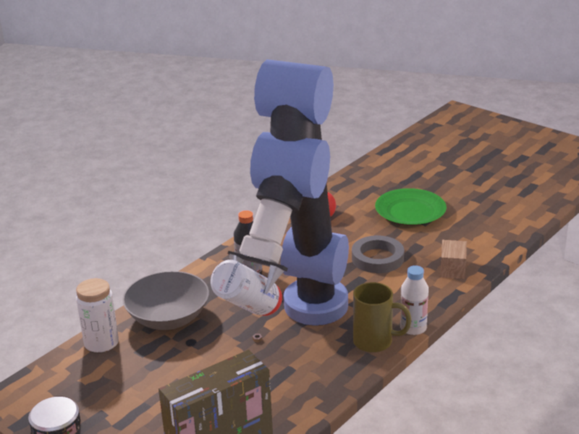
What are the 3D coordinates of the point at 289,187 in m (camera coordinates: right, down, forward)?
(0.001, -0.048, 1.623)

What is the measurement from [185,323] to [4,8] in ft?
13.454

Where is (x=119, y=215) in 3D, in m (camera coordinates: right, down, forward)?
(-0.676, -0.004, 3.961)

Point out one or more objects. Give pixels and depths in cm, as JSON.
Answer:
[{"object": "plate", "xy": [410, 206], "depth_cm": 232.7}, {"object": "can", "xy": [55, 417], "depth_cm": 170.0}]

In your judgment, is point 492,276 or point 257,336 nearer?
point 257,336

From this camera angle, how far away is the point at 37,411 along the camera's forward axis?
171.2 centimetres

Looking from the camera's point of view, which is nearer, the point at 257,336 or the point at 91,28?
the point at 257,336

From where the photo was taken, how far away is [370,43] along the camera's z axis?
16.704 ft

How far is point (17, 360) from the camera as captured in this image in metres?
3.198

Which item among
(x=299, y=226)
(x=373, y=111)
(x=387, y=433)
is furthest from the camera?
(x=373, y=111)

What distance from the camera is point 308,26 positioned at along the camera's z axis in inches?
202.02

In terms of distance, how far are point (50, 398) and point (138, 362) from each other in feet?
0.632

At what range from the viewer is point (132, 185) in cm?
417.2

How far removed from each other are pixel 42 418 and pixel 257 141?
0.599 meters

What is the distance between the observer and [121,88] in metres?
5.048

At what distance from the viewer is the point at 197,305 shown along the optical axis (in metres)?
1.991

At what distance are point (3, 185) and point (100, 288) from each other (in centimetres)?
252.2

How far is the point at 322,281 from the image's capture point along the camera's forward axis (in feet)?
6.310
